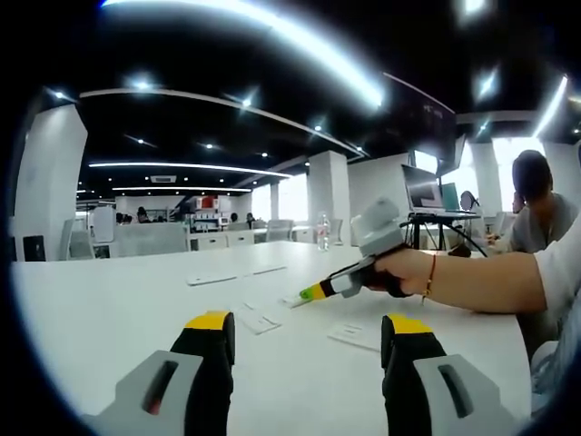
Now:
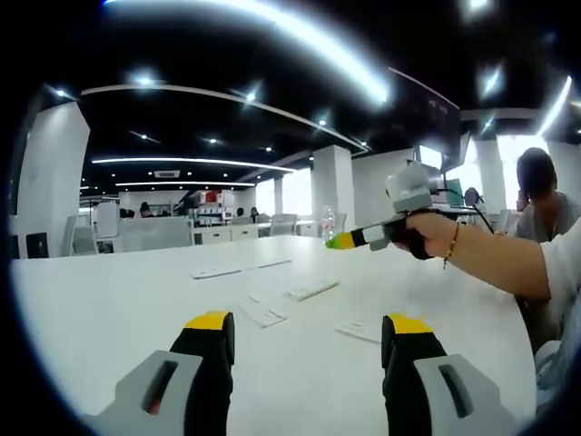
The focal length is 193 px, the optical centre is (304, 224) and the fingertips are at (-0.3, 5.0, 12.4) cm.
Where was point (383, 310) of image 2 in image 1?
[376, 316]
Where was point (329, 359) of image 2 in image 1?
[322, 365]
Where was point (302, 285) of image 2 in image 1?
[297, 292]
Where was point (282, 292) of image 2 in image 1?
[277, 299]
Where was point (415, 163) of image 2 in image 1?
[410, 168]
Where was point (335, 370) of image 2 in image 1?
[329, 375]
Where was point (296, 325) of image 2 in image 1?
[290, 332]
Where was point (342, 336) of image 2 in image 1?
[336, 342]
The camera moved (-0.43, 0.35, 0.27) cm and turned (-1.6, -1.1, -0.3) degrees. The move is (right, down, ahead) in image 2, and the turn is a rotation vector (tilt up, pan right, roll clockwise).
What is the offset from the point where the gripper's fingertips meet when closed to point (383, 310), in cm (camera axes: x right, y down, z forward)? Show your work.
Same point in image 1: (376, 316)
Lens distortion: too large to triangulate
Depth by eye ≈ 23.4 cm
Right of the camera ≈ 11.1 cm
Down from the camera ≈ 12.0 cm
From the fingertips = (right, down, depth) - fingertips = (11.1, 12.0, 23.4) - (-0.3, 5.0, 12.4) = (11.4, 7.0, 11.0) cm
Between the fingers? no
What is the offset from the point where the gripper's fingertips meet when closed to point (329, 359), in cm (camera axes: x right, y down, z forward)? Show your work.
Same point in image 1: (322, 365)
Lens distortion: too large to triangulate
Depth by eye ≈ 14.8 cm
Right of the camera ≈ 2.4 cm
Down from the camera ≈ 12.7 cm
From the fingertips = (right, down, depth) - fingertips = (2.4, 12.7, 14.8) - (-0.3, 5.0, 12.4) = (2.7, 7.7, 2.4) cm
Between the fingers? no
